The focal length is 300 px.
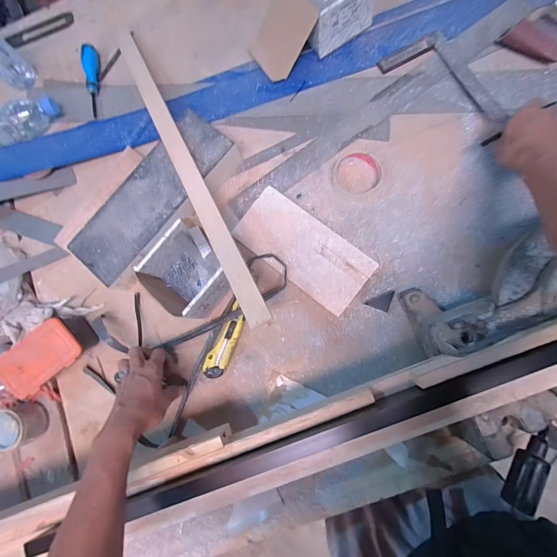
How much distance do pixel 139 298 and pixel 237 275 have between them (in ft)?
0.82

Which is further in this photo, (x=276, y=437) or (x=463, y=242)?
(x=463, y=242)

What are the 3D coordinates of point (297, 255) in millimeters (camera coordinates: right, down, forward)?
(33, -42, 541)

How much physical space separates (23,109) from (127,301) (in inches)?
17.65

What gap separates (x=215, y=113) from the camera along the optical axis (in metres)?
0.61

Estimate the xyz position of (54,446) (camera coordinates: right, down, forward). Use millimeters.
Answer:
(-425, 318, 574)

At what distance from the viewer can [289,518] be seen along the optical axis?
1.648ft

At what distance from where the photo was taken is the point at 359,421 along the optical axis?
41.3 cm

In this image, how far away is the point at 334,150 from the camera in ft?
1.89

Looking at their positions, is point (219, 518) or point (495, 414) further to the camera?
point (219, 518)

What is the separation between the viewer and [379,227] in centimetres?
54.7

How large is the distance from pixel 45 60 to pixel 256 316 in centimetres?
74.5

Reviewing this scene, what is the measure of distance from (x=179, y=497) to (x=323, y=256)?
0.42 meters

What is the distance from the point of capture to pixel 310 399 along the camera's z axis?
20.68 inches

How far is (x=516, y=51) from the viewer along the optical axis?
551 millimetres

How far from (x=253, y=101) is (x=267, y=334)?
0.46m

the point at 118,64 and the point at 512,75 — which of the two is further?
the point at 118,64

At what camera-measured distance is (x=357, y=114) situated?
57.8 cm

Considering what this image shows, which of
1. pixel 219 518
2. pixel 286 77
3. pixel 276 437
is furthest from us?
pixel 286 77

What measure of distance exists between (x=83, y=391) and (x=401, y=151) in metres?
0.75

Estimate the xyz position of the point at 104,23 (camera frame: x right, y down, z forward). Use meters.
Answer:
(-0.385, -0.563, 0.669)

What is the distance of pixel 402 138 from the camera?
569mm

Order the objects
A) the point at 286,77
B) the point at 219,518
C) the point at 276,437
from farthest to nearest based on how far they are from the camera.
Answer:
1. the point at 286,77
2. the point at 219,518
3. the point at 276,437
